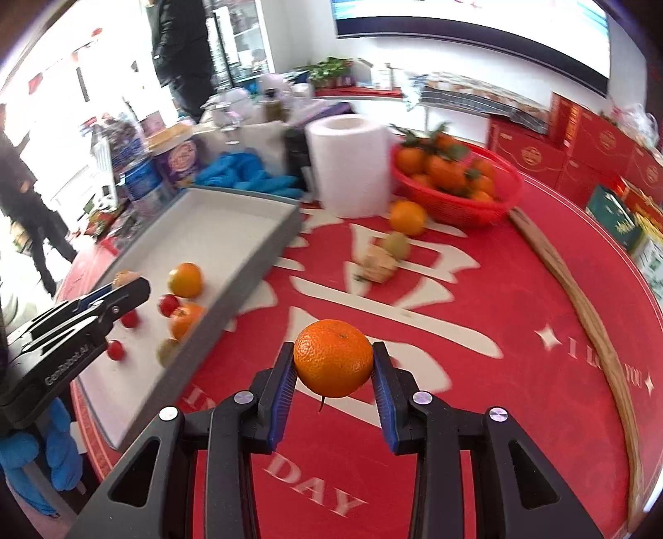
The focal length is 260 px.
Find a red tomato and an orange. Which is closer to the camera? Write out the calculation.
Red tomato: pixel (169, 302), depth ≈ 20.4 cm
Orange: pixel (332, 352), depth ≈ 10.1 cm
Compare the depths: 10.1 < 20.4
Closer to the camera: orange
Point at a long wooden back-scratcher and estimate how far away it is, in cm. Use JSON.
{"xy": [537, 240], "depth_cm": 21.7}
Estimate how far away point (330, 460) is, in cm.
13.6
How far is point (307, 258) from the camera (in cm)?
24.6
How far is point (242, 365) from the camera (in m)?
0.184
